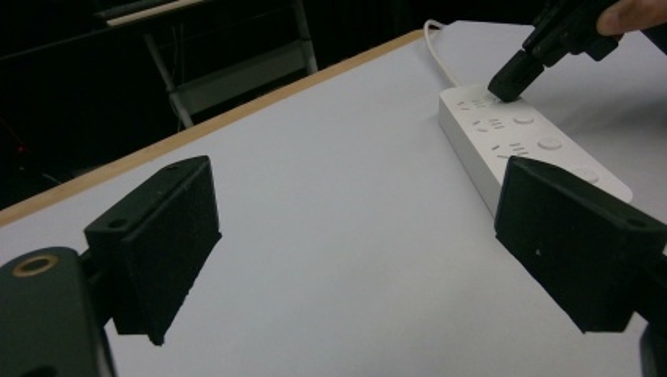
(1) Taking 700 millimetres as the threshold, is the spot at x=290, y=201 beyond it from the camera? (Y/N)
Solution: N
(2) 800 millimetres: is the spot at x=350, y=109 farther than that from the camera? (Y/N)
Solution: N
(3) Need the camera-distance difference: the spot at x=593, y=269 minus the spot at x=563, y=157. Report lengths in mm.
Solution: -166
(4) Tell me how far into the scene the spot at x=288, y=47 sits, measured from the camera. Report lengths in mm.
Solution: 1560
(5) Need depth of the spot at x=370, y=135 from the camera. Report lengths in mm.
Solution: 374
